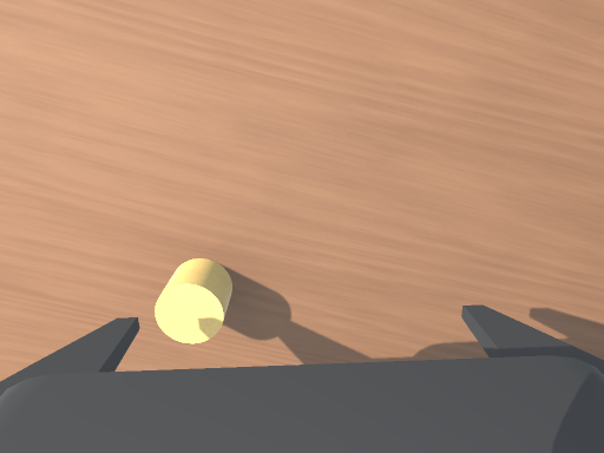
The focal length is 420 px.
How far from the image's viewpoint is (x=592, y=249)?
15.6 centimetres

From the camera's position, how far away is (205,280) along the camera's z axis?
0.141m

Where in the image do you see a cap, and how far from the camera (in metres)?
(195, 301), 0.138 metres

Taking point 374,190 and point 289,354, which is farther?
point 289,354

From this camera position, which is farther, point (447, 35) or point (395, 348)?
point (395, 348)

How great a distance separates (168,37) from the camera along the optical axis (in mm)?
130

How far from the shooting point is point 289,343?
16.8cm

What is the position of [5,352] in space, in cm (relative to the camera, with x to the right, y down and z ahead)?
(-11.8, 5.0, 16.7)

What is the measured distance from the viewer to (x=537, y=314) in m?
0.165

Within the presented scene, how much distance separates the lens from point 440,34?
0.131 m

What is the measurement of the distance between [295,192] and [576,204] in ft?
0.329

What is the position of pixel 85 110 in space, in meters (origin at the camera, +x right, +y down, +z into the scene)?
(-0.071, -0.038, 0.137)

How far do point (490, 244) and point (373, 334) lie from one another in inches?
2.20

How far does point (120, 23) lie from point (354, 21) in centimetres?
7.2

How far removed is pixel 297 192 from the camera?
0.483 feet

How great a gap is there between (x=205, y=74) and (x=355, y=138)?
0.173 feet

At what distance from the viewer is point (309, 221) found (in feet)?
0.495

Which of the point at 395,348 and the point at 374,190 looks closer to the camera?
the point at 374,190
